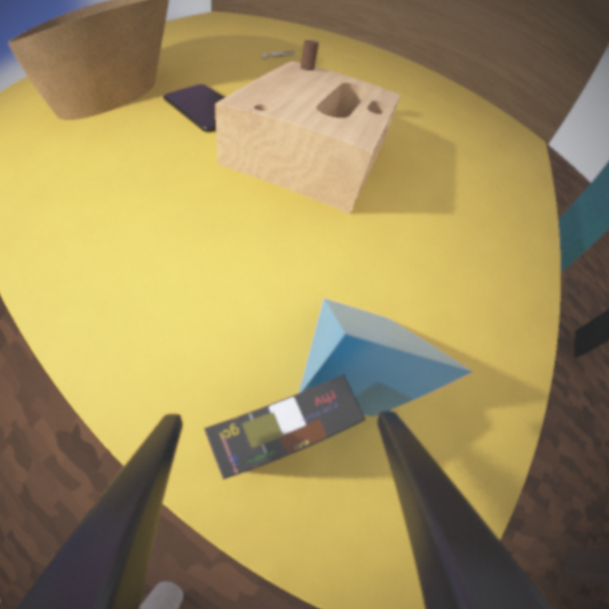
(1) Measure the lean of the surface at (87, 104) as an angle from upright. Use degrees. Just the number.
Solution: 15
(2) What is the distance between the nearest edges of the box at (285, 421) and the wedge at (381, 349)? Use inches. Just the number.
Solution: 0.2
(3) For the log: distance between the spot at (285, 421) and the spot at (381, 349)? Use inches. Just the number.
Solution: 1.7
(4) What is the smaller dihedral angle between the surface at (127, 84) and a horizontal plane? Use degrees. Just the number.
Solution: 75
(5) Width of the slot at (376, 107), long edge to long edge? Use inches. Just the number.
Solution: 0.7
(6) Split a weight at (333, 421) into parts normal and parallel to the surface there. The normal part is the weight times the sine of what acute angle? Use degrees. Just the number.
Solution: 90
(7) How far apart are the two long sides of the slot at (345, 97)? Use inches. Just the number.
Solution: 1.3
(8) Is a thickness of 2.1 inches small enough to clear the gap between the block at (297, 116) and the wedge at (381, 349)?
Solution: Yes
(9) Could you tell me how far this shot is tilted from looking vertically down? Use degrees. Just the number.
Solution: 30
